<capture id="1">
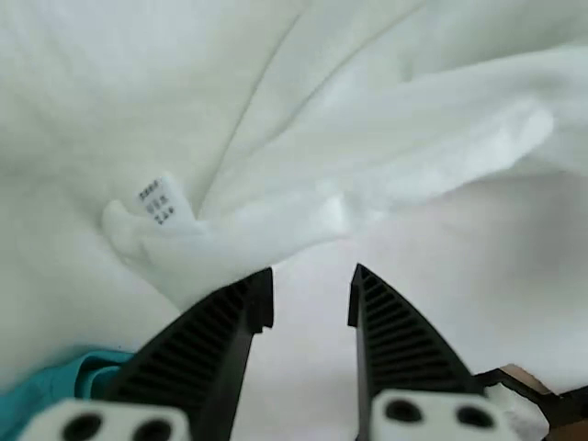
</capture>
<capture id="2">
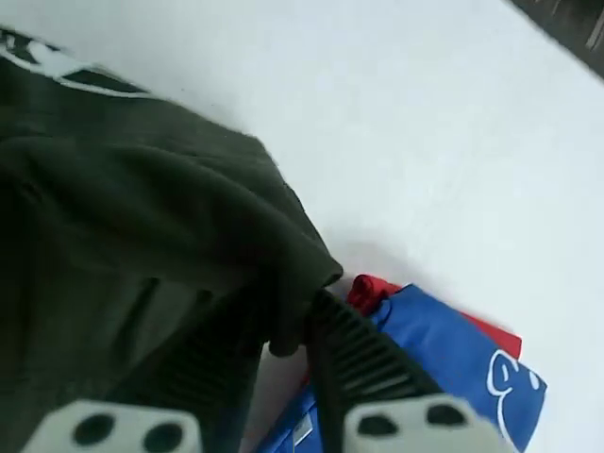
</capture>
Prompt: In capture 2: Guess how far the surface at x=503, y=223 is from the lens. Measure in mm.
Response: Looks like 304 millimetres.

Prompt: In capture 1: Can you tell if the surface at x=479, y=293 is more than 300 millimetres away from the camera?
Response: nope

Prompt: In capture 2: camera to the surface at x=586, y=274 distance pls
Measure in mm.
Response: Somewhere near 320 millimetres.

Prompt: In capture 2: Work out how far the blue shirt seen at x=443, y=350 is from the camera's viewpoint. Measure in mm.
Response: I'd estimate 240 millimetres.

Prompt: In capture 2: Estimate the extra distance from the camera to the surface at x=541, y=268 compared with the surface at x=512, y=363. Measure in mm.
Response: 49 millimetres more distance.

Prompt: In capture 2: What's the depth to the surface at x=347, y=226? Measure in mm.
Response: The depth is 279 millimetres.

